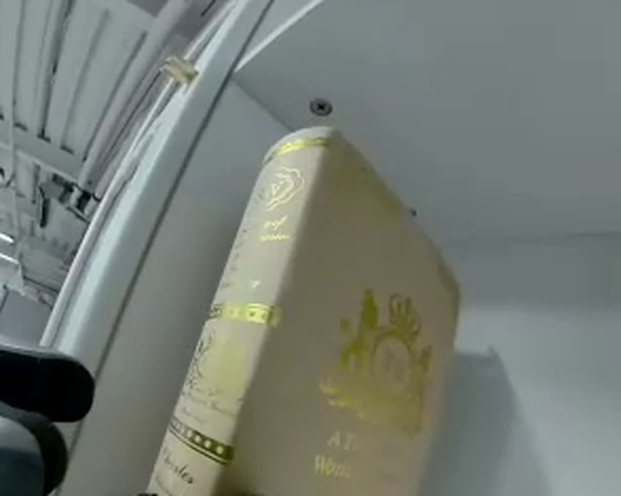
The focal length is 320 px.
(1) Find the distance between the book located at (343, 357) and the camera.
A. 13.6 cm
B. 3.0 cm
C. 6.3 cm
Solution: A.
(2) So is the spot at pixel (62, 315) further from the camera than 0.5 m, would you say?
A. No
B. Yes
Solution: A.
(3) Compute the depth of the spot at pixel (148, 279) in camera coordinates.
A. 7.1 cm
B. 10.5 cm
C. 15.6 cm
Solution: C.
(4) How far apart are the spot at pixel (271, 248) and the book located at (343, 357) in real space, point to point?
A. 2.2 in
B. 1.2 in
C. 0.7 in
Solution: A.
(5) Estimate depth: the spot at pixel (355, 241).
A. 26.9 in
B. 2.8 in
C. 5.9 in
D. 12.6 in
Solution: C.
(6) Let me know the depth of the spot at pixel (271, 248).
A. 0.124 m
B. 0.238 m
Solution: A.
